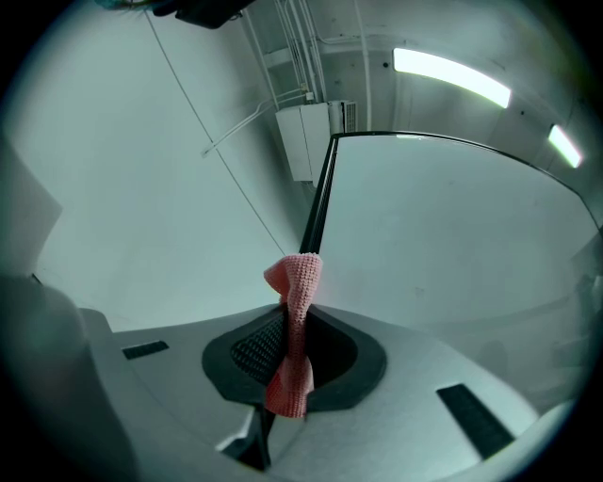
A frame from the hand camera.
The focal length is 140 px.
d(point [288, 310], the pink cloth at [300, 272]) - 2.7 cm
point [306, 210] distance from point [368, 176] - 274.0 cm
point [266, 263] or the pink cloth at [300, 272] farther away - Point [266, 263]
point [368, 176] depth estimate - 18.4 cm
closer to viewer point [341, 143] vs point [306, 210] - Point [341, 143]
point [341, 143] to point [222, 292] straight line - 125.2 cm
